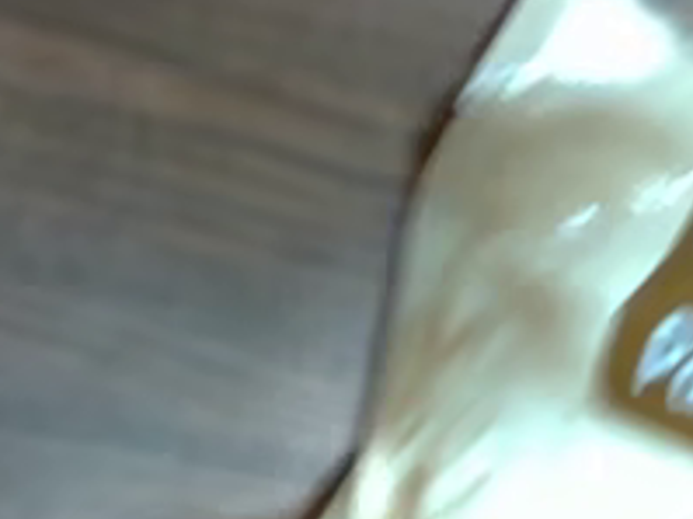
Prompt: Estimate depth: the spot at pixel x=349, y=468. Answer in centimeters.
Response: It's 22.9 cm away.

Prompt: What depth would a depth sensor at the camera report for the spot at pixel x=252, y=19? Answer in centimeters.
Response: It's about 19.4 cm away.

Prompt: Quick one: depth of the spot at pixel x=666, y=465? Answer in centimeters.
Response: It's 21.7 cm away.

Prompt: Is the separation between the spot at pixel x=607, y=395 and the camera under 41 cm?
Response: yes

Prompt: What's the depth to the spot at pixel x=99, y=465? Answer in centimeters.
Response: 23.3 cm from the camera.

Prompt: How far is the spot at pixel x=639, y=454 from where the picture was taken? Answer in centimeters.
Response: Close to 21.6 cm.

